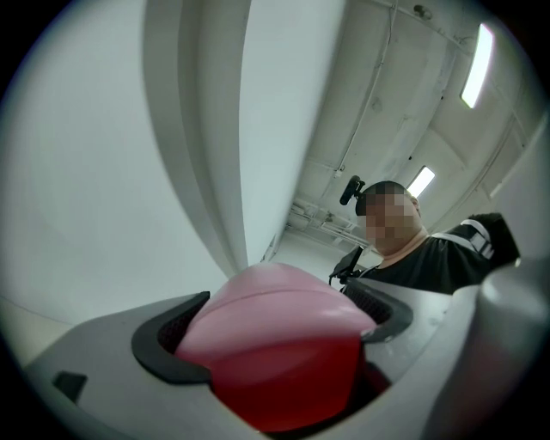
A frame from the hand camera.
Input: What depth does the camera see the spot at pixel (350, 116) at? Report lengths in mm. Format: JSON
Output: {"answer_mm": 1121}
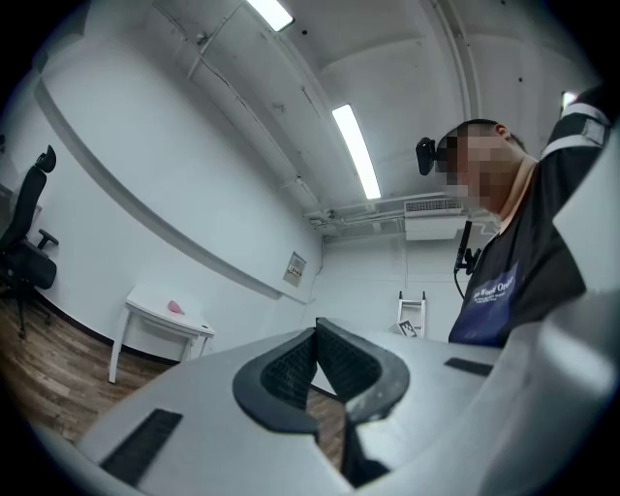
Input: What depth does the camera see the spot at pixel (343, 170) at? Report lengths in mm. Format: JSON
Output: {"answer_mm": 2012}
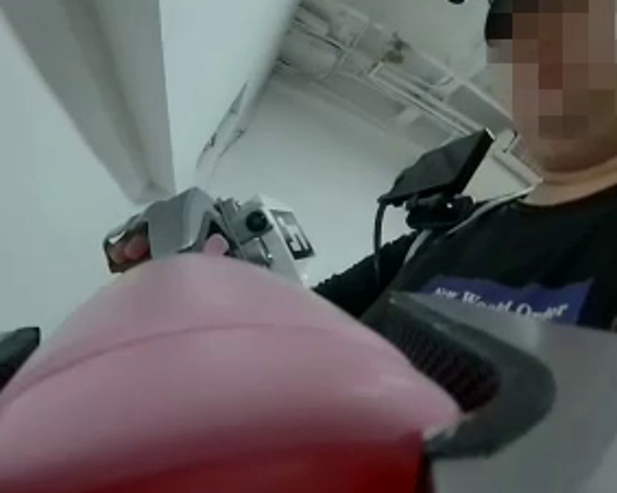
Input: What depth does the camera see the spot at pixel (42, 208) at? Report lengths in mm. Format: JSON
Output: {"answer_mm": 633}
